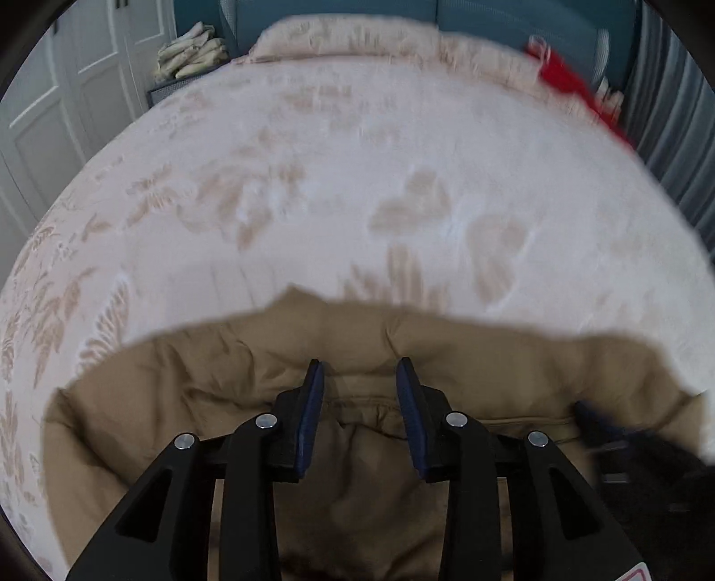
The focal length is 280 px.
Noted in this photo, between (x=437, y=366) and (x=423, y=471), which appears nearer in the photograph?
(x=423, y=471)

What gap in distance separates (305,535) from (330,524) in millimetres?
12

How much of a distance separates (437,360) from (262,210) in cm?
16.8

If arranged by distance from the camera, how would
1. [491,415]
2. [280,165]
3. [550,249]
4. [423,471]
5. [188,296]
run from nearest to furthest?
[423,471] → [491,415] → [188,296] → [550,249] → [280,165]

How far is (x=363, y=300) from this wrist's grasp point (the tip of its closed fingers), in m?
0.047

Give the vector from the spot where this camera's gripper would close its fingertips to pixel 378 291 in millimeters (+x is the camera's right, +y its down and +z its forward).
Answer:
(12, -40, 35)

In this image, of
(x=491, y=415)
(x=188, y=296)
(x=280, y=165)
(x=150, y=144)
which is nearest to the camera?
(x=491, y=415)

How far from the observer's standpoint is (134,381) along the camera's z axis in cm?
10.1

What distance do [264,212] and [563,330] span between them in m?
0.240

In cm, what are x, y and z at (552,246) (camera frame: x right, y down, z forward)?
(17.1, -4.8, 19.9)

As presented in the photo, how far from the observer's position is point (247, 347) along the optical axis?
12.3 cm

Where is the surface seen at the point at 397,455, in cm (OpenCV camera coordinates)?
(1.6, 6.6, 10.5)

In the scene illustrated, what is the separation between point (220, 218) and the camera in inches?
7.68

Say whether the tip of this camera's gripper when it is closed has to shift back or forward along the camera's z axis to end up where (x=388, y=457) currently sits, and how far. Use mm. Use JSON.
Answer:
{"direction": "back", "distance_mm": 27}

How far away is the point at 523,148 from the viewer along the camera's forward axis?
30.7 cm

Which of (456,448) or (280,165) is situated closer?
(456,448)

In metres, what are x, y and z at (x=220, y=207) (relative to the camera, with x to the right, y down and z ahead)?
(-0.117, -0.078, 0.202)

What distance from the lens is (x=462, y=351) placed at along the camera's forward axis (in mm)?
126

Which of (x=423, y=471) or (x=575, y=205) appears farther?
(x=575, y=205)

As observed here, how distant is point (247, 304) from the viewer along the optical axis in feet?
0.514

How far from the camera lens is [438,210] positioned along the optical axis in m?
0.209

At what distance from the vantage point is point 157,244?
17.9 cm

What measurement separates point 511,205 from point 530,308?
115mm

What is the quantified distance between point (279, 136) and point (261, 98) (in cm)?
19.4

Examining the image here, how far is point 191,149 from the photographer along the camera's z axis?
263 millimetres

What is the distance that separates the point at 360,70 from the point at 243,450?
2.363 feet

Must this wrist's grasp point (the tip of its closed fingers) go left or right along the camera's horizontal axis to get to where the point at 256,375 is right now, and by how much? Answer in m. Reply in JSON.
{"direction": "left", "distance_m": 0.047}
